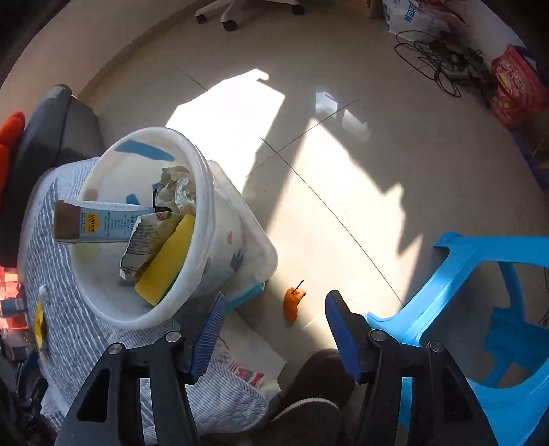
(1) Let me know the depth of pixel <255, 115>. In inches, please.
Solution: I'd estimate 19.1 inches.
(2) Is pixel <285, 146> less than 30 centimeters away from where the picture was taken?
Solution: No
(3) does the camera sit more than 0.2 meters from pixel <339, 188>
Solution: Yes
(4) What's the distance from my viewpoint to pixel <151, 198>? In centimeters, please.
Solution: The camera is 27.1 centimeters from pixel <151, 198>.
